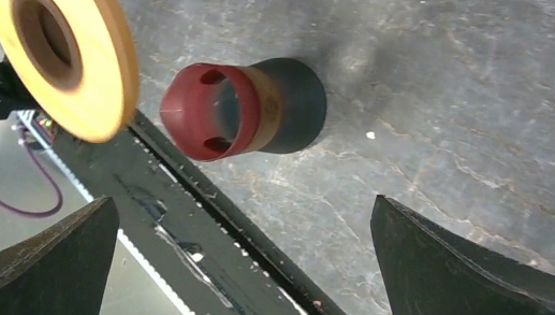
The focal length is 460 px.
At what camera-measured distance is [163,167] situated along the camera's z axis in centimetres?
53.8

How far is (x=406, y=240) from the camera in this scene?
0.121m

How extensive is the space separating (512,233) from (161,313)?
403 mm

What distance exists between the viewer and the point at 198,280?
1.733 ft

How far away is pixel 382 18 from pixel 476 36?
0.075m

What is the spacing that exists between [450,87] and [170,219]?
1.106ft

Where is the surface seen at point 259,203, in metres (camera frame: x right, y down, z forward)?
(-0.020, 0.048, 0.479)

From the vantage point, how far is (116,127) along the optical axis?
0.784 feet

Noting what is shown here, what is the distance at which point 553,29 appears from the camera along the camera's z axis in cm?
33.8

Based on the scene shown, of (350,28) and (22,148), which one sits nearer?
(350,28)

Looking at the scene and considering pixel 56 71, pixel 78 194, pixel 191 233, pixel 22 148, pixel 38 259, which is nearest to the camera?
pixel 38 259

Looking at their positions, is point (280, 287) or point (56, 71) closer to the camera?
point (56, 71)

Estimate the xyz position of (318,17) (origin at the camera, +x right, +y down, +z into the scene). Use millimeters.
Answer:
(36, -127, 421)

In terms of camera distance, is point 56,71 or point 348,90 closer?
point 56,71

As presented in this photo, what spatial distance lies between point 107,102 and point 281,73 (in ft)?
0.647

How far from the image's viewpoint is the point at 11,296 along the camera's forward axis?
81 mm

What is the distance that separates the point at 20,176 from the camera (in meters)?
0.678

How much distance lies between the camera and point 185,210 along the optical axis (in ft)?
1.730

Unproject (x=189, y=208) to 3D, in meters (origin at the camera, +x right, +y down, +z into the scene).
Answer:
(-0.101, 0.058, 0.525)

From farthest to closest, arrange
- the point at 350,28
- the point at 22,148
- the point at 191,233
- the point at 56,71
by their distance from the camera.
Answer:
the point at 22,148 > the point at 191,233 > the point at 350,28 > the point at 56,71

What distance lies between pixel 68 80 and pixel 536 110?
0.323m

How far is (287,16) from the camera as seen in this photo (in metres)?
0.436

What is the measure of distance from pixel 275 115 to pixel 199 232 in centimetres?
22.2
